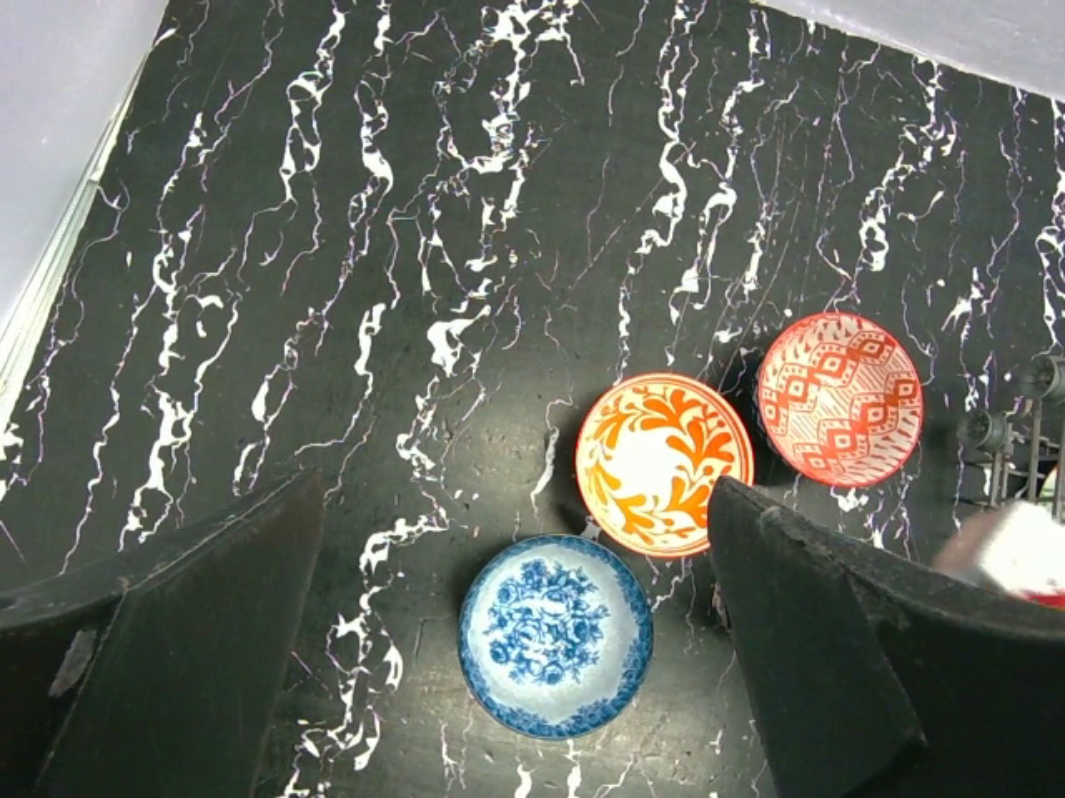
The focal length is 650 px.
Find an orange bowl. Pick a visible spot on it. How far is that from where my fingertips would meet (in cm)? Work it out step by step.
Where the fingertips would meet: at (512, 486), depth ~ 14.9 cm
Orange bowl: at (841, 408), depth ~ 47.2 cm
Forward = object depth - fingertip depth = 47.2 - 14.9 = 32.3 cm
Right of the fingertips ~ 23.5 cm
Down from the fingertips ~ -1.6 cm
Straight-line distance = sqrt(forward**2 + right**2 + down**2) = sqrt(32.3**2 + 23.5**2 + (-1.6)**2) = 40.0 cm
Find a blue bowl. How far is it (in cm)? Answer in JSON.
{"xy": [556, 635], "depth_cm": 42.8}
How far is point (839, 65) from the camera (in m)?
0.533
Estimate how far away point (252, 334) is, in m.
0.441
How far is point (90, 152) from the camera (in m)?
0.445
